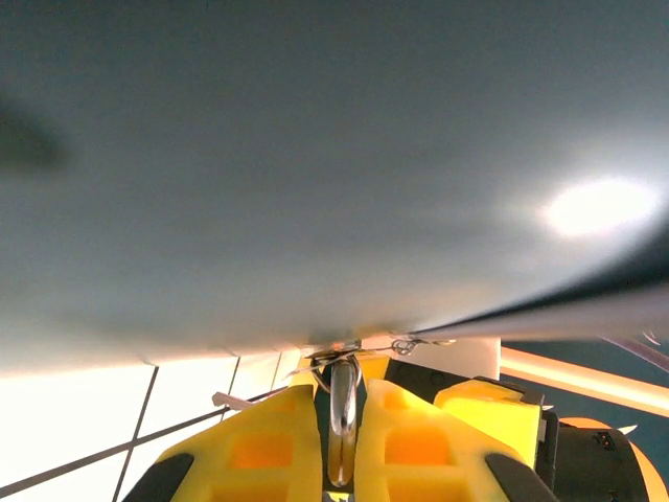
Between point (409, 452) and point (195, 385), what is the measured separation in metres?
0.194

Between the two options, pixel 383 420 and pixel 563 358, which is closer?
pixel 383 420

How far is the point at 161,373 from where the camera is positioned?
0.201m

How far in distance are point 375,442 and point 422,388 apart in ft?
0.424

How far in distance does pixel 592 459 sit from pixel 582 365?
0.517 m

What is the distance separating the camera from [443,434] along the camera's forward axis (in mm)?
69

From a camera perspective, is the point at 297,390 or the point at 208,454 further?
the point at 297,390

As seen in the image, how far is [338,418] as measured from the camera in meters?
0.079

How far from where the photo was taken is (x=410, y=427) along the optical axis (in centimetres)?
7.2

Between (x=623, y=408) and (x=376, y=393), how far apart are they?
0.732 meters

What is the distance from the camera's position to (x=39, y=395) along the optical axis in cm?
13.4

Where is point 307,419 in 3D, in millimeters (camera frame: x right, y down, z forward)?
(-4, 30, 74)

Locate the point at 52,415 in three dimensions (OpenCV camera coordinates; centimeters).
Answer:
(-9.6, 5.6, 14.1)

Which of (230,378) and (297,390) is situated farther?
(230,378)

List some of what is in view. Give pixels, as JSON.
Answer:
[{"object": "padlock", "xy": [342, 419]}]

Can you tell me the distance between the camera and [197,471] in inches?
2.32

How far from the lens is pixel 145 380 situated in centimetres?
19.0

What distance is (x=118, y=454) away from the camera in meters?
0.181
